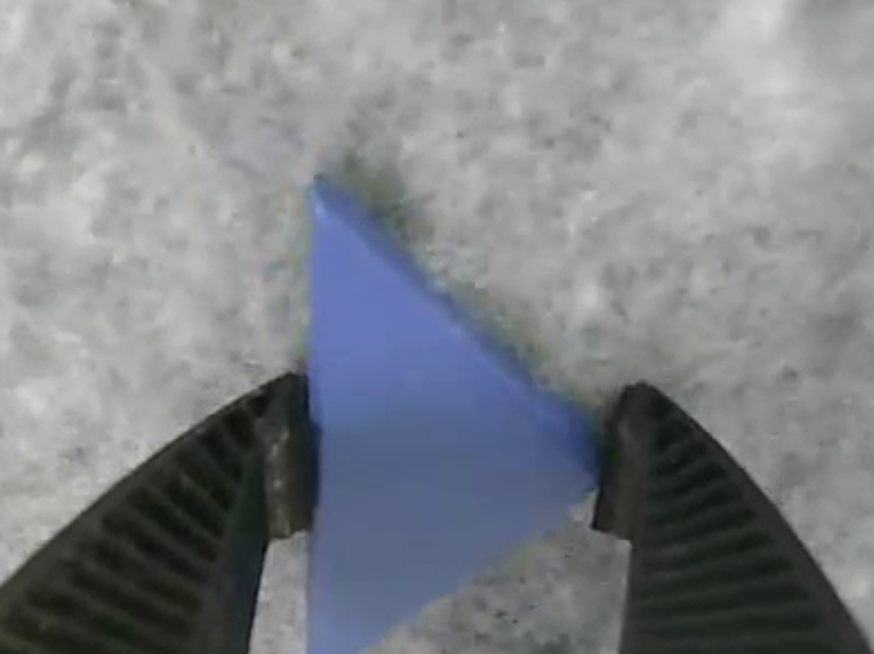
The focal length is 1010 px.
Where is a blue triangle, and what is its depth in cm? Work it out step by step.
Position in the image: (453, 460)
Endpoints: (319, 428), (590, 428)
Size in the image = 590 - 319 = 271 px
True size ≈ 3.1 cm
Depth = focal length · true size / size in the image = 1010 · 3.1 / 271 = 11.6 cm
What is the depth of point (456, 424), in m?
0.112
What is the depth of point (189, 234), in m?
0.109
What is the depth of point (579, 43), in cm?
10.0
